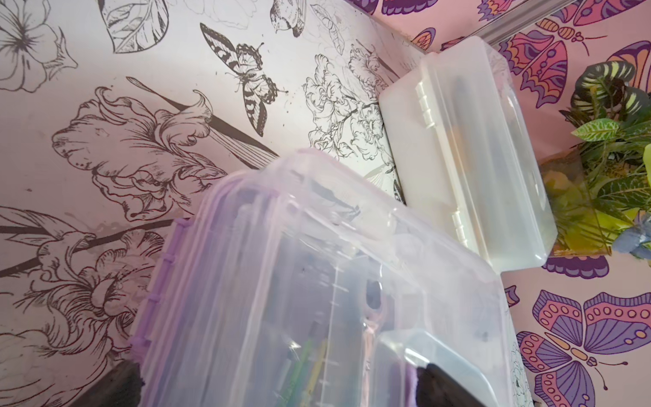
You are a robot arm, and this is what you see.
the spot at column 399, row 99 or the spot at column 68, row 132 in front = the spot at column 68, row 132
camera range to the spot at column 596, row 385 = 60.6 cm
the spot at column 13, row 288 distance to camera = 11.4 cm
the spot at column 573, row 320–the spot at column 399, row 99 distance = 54.8 cm
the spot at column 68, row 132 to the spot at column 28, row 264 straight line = 7.2 cm
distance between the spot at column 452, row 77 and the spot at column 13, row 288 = 42.7 cm
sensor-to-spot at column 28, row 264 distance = 12.0 cm
